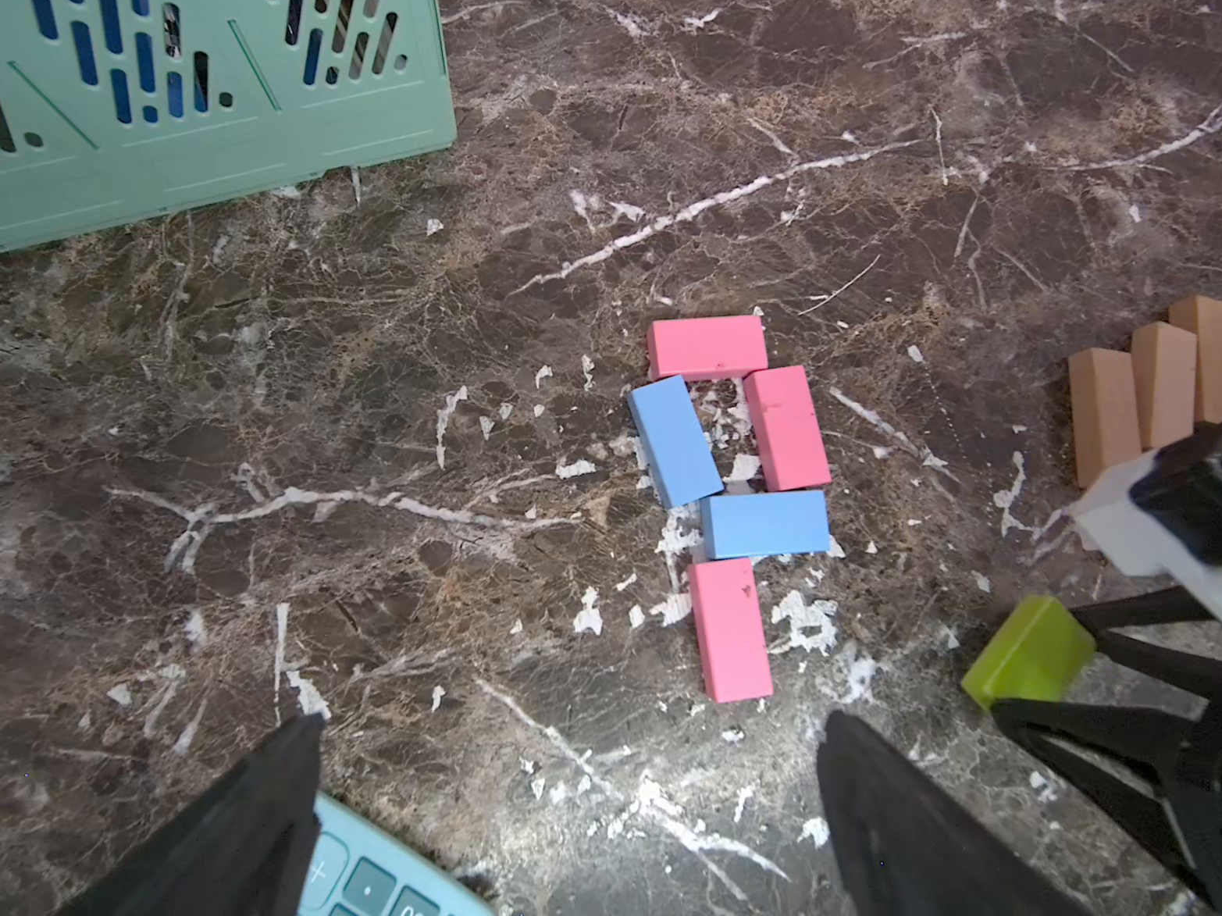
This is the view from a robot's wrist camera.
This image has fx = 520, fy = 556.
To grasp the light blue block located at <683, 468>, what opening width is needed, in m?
It's about 0.031 m across.
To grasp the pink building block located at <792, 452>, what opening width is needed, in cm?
About 3.3 cm, judging by the image.
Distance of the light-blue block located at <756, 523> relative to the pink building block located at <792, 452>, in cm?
I get 4.1 cm.
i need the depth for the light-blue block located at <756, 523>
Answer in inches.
Approximately 10.2 in.
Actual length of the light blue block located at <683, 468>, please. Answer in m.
About 0.060 m, I think.
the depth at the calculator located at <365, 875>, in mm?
Close to 220 mm.
